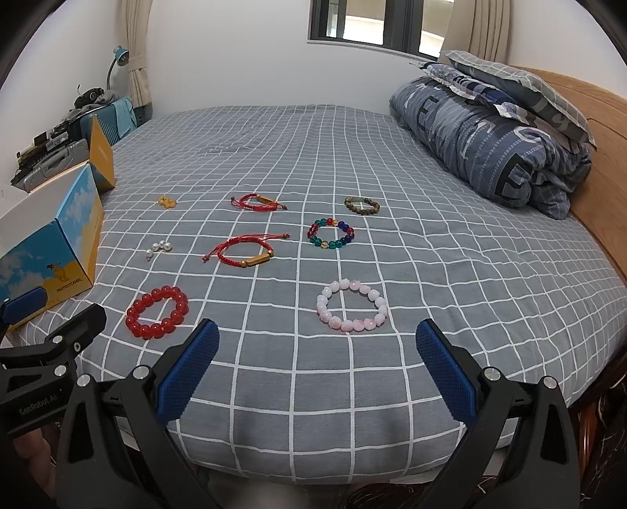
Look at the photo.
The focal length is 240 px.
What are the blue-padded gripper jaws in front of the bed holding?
They aren't holding anything; the space between the jaws is empty.
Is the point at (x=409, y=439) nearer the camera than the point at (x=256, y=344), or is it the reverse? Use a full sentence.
Of the two, the point at (x=409, y=439) and the point at (x=256, y=344), the one nearest the camera is the point at (x=409, y=439).
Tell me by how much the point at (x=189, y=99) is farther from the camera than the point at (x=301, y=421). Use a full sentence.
The point at (x=189, y=99) is farther from the camera than the point at (x=301, y=421) by 0.873 m.
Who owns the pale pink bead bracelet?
The photo doesn't show who owns the pale pink bead bracelet, so I can't tell.
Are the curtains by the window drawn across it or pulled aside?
Pulled aside
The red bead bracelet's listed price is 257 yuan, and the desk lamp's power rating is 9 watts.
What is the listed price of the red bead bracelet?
257 yuan
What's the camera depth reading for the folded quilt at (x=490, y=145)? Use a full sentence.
The image puts the folded quilt at (x=490, y=145) at a depth of 0.458 m.
